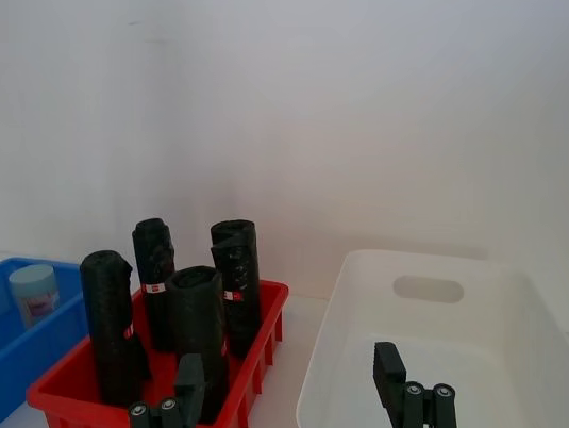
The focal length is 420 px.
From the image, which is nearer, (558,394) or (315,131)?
(558,394)

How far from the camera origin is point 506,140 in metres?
0.475

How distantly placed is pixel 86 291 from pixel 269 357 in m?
0.211

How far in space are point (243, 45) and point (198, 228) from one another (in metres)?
0.265

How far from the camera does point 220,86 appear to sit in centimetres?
54.6

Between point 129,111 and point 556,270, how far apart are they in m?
0.597

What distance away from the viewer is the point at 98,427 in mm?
316

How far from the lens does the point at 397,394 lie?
0.140m

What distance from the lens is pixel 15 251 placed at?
0.745 m

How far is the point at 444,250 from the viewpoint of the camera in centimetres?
53.9

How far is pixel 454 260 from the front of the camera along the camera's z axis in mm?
475

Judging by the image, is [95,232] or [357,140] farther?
[95,232]

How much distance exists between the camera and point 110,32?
56.0cm

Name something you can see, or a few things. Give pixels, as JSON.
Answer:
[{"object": "white box", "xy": [345, 326]}]

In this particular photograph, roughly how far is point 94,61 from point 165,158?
0.161 meters

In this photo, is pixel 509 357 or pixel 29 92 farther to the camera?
pixel 29 92

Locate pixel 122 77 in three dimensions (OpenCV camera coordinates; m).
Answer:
(-0.222, -0.188, 0.577)

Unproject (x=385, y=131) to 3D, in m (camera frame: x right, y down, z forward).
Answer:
(0.121, -0.099, 0.509)
